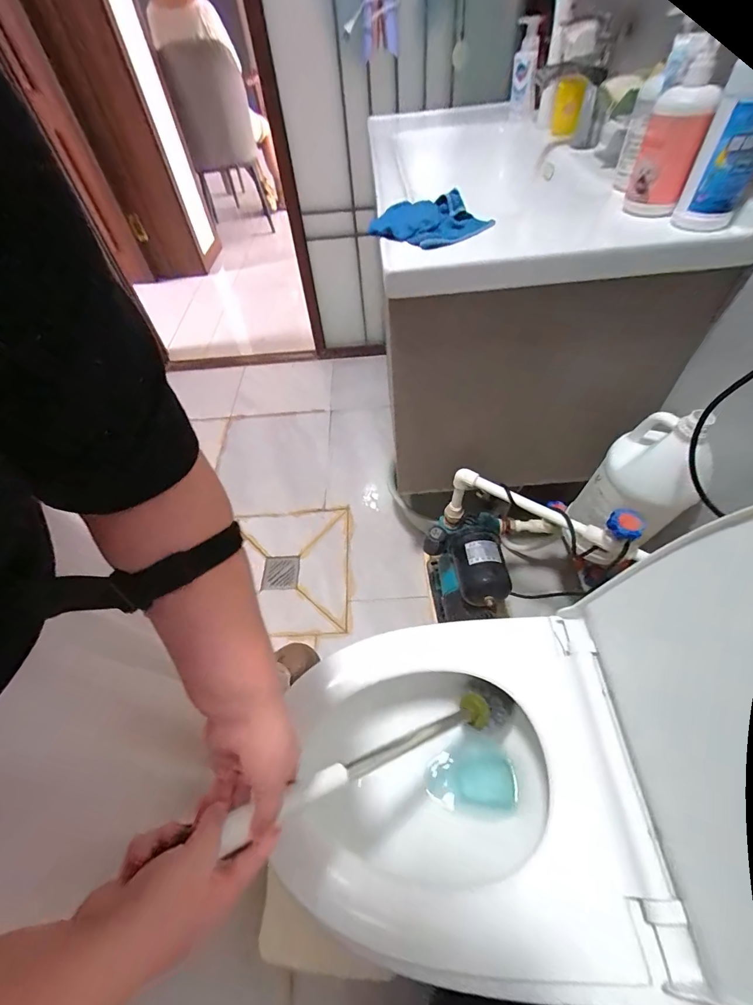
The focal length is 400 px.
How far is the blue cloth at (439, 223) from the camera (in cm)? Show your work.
Edges: (368, 233), (494, 221)
Real span: about 18.8 cm
Span in the image = sqrt((494 - 368)^2 + (233 - 221)^2) = 127 px
Depth = focal length * real span / span in the image = 400 * 18.8 / 127 = 59.2 cm
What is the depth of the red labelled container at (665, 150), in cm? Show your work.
Edges: (694, 86), (640, 216)
Real span: about 19.5 cm
Span in the image = sqrt((694 - 640)^2 + (216 - 86)^2) = 141 px
Depth = focal length * real span / span in the image = 400 * 19.5 / 141 = 55.3 cm
